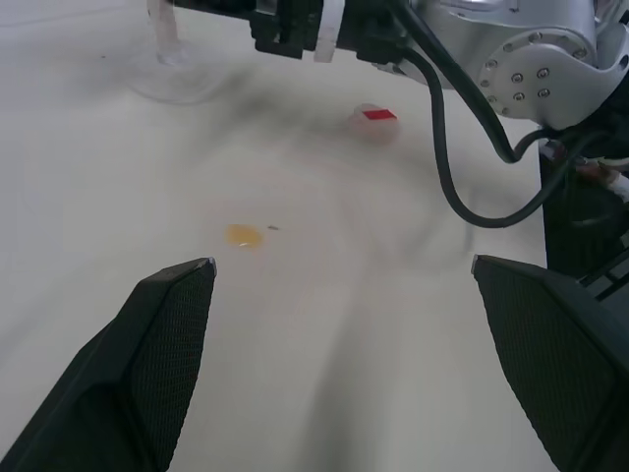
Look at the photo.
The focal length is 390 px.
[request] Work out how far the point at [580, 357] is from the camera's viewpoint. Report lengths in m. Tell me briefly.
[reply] About 0.064 m.
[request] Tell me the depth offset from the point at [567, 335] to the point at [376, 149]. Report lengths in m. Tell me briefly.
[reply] By about 0.233 m.
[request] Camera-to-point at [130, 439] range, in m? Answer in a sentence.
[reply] It's roughly 0.061 m from the lens.
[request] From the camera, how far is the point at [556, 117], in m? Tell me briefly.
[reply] Roughly 0.231 m.
